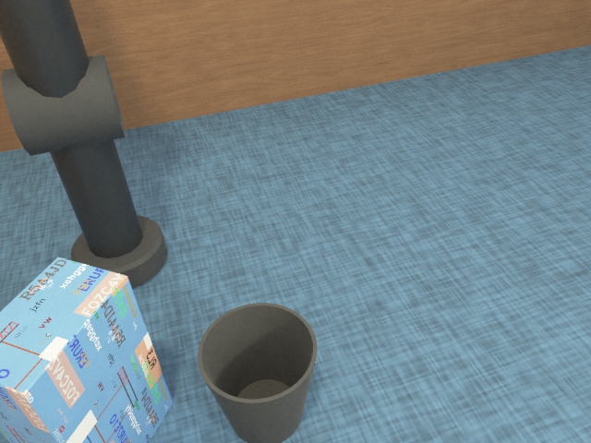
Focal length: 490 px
How far is pixel (23,318) from me, looking through this camera? 12.0 inches or so.
Would pixel (111,344) be farther from the viewpoint than the cup at (259,369)? Yes or no? No
What's the depth of pixel (488,112) in this frame? About 32.5 inches from the camera.
For this image, determine the depth of pixel (208,149). It's about 30.1 inches away.
How far is pixel (247,315) from me, looking through this camera? Approximately 15.9 inches.
